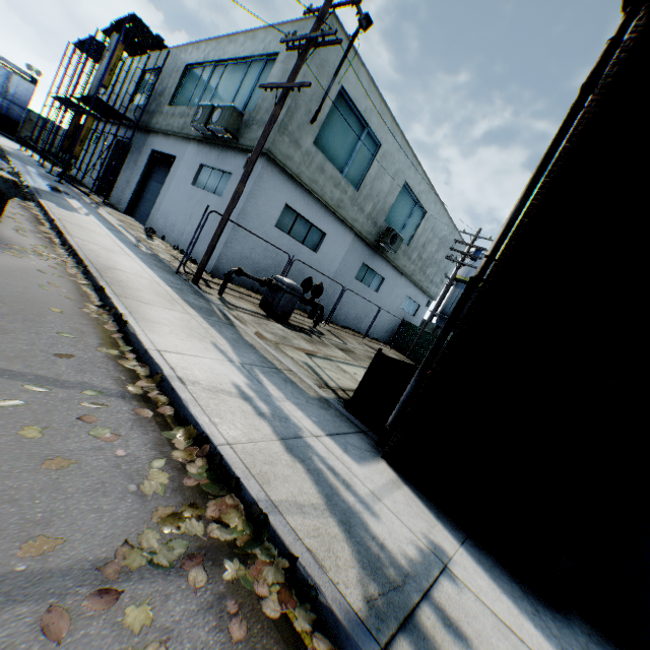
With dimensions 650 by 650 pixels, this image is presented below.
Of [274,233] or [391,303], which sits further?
[391,303]

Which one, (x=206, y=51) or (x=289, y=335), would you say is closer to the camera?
(x=289, y=335)

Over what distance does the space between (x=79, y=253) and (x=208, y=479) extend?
20.1ft

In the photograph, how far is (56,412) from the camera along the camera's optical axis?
2652 millimetres

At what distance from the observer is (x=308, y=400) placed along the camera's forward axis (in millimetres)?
5211

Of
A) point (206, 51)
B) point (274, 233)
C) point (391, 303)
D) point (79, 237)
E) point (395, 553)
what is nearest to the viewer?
point (395, 553)

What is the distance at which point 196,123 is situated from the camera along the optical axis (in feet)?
44.8

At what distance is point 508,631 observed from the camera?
2.60m

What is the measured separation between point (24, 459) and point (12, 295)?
302cm

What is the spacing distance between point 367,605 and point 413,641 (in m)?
0.34

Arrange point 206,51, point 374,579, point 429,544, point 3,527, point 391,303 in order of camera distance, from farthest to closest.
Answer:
point 391,303
point 206,51
point 429,544
point 374,579
point 3,527

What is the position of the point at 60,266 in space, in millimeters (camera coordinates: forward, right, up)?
(5895, -4799, 1059)

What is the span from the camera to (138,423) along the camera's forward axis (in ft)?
9.95

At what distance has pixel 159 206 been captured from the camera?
1608cm

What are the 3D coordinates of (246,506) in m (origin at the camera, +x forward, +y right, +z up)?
(2.62, -0.63, -1.46)

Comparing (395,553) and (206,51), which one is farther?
(206,51)

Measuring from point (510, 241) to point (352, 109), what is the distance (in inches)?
478

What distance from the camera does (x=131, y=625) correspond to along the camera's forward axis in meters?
1.60

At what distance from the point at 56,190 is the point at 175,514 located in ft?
54.5

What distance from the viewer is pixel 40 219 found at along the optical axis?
8.36 metres

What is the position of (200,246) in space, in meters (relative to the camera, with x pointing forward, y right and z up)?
(13.04, -4.99, 3.16)

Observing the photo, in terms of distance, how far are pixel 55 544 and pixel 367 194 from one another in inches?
647

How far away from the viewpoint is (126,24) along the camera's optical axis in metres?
16.0
